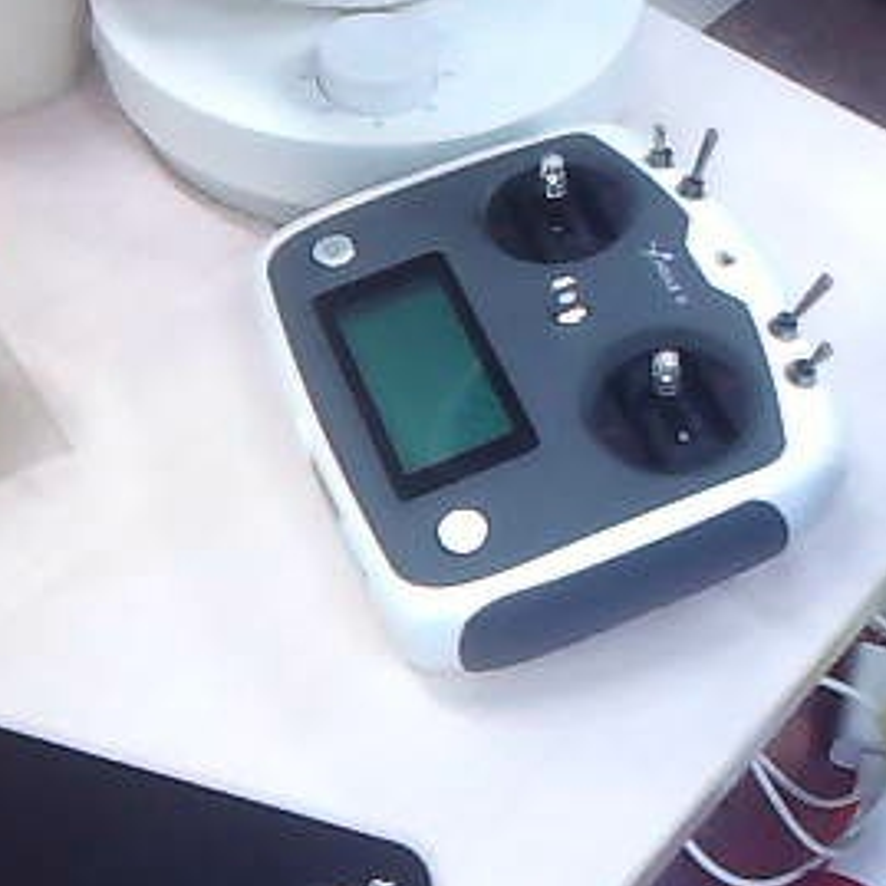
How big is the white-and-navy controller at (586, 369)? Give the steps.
True size: about 15.2 cm
Endpoints: (320, 476), (784, 290)
Size in pixels = sqrt((784 - 320)^2 + (476 - 290)^2) = 500 px
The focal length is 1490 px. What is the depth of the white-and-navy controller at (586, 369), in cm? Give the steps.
Distance from the camera = focal length * true size / size in pixels = 1490 * 15.2 / 500 = 45.3 cm
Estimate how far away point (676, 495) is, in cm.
42.0
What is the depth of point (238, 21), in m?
0.528
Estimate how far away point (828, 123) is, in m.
0.603
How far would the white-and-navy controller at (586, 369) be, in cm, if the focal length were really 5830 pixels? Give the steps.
Distance from the camera = focal length * true size / size in pixels = 5830 * 15.2 / 500 = 177.2 cm
